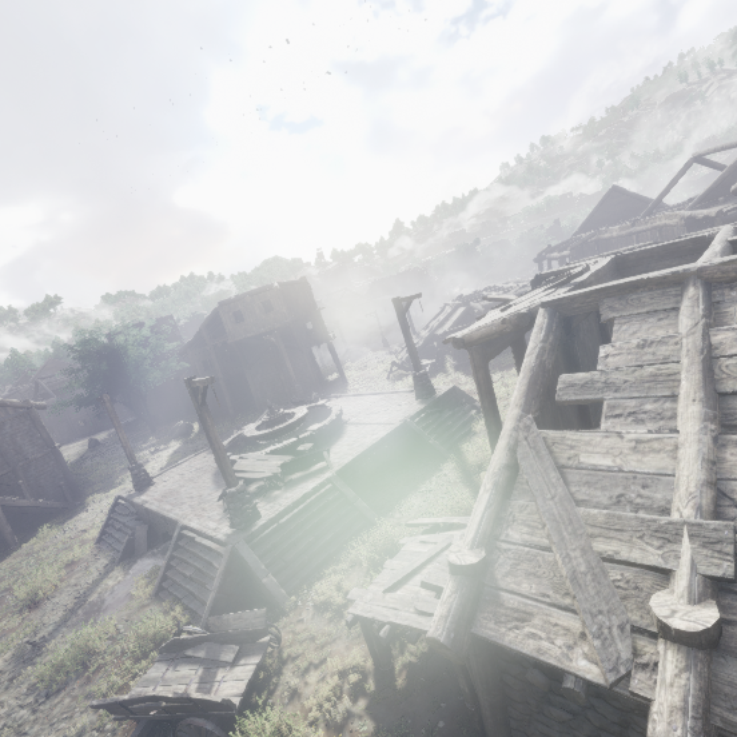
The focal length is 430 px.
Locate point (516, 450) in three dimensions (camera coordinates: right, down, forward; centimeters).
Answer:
(238, 133, 701)

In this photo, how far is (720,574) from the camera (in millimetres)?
4389

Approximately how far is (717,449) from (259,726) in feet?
27.3

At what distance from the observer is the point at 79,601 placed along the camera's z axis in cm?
1499

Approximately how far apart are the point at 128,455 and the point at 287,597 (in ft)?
41.6

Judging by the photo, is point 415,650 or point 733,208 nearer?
point 415,650

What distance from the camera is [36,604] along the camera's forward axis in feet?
51.8

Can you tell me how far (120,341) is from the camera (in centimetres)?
3868

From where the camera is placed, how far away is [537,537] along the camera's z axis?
586 cm

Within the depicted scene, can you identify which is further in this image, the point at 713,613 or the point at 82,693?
the point at 82,693

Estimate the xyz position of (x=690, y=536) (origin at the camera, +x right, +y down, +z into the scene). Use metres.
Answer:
(3.49, 1.82, 4.77)

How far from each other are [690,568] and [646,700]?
1342mm

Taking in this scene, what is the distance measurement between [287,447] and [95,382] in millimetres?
29538

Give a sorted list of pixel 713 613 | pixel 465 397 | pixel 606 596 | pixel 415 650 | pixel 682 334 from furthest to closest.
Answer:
pixel 465 397 > pixel 415 650 > pixel 682 334 > pixel 606 596 > pixel 713 613

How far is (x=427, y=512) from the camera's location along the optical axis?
13.5m

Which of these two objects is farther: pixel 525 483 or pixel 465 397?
pixel 465 397

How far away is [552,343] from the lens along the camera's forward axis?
27.2 ft

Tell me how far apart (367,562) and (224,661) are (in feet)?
13.2

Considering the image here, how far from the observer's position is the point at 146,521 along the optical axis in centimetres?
1813

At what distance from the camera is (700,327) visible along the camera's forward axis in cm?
637

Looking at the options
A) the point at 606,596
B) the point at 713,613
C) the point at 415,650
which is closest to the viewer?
the point at 713,613

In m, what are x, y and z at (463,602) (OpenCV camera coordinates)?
(1.26, 3.10, 5.78)

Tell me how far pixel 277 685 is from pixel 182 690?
6.31 ft
